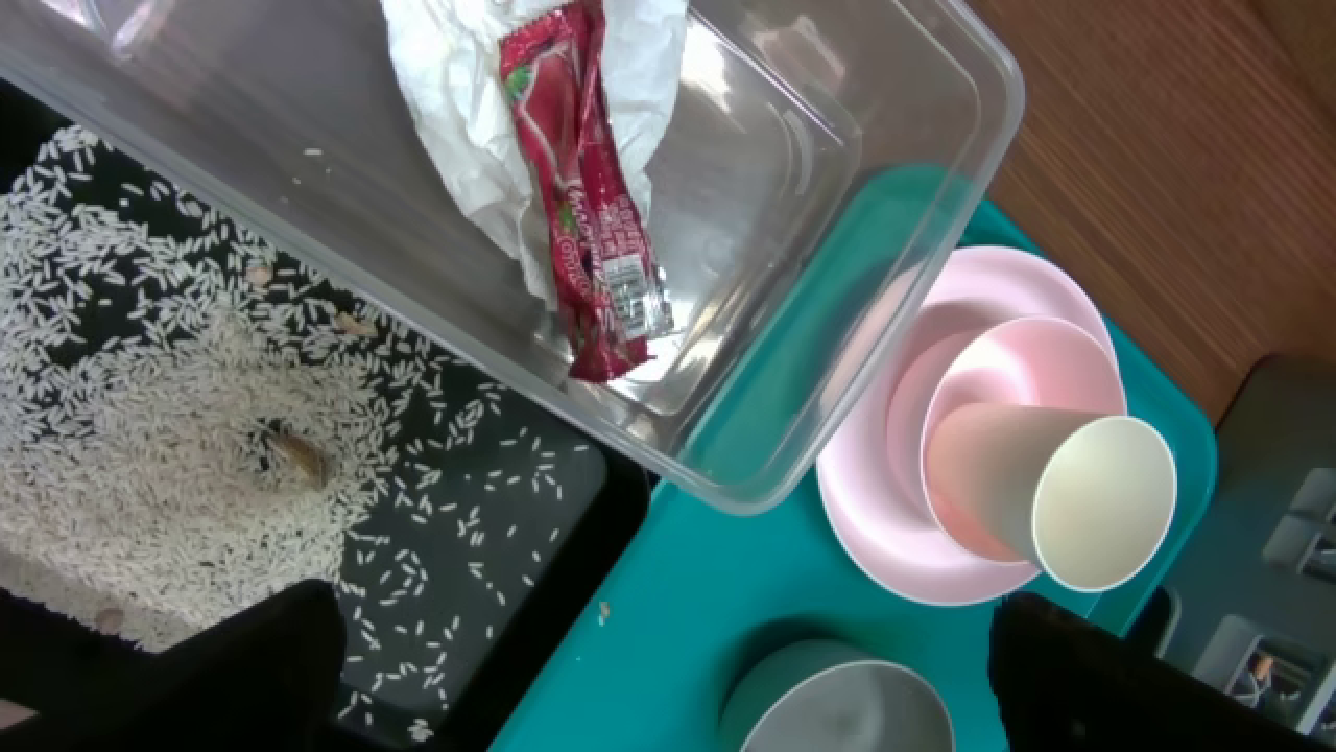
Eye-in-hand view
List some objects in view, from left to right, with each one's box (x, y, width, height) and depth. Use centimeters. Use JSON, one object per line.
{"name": "clear plastic container", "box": [0, 0, 1023, 514], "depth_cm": 32.2}
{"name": "black tray", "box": [0, 81, 651, 667], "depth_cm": 30.6}
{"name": "white crumpled tissue", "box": [382, 0, 305, 309], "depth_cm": 24.2}
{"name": "teal tray", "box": [495, 171, 722, 581], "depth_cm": 33.7}
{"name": "red snack wrapper", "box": [499, 2, 169, 380], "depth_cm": 26.7}
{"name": "gray cup", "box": [720, 639, 234, 113], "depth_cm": 34.9}
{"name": "pink plate", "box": [816, 246, 297, 360], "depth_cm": 35.6}
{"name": "pink bowl", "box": [887, 318, 238, 246], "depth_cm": 35.6}
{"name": "beige cup", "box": [927, 403, 250, 188], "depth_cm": 28.1}

